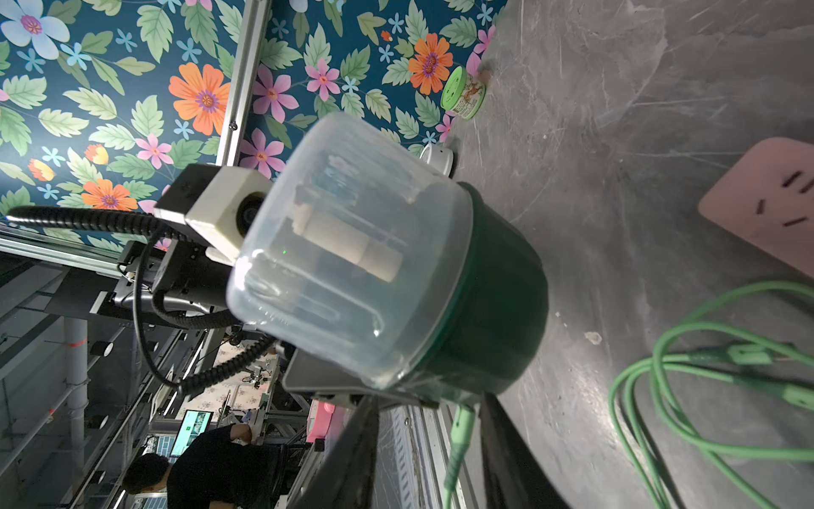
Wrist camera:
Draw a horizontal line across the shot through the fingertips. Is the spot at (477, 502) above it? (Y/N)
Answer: N
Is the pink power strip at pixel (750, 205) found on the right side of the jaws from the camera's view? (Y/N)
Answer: Y
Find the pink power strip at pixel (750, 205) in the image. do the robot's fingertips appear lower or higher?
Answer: lower
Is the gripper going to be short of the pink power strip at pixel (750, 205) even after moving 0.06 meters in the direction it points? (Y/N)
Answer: Y
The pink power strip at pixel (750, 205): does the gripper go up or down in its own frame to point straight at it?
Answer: up
